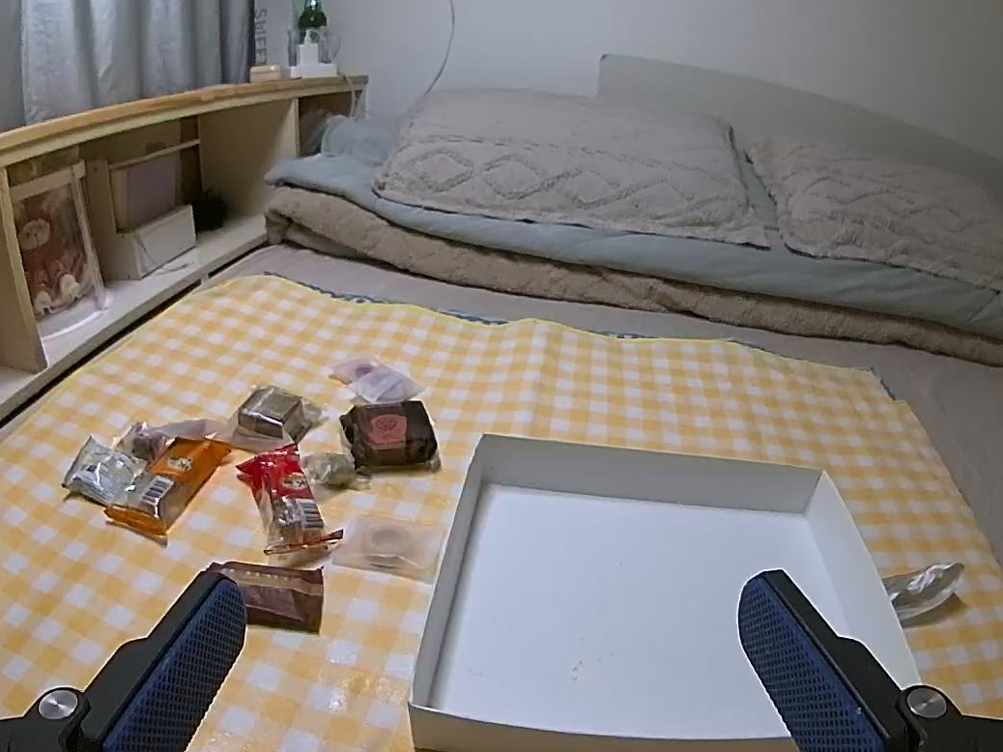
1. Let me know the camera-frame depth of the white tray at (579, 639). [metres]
0.368 metres
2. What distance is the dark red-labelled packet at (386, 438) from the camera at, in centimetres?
52.2 centimetres
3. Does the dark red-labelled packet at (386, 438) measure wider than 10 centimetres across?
No
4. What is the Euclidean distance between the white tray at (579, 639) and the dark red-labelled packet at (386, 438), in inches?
9.8 inches
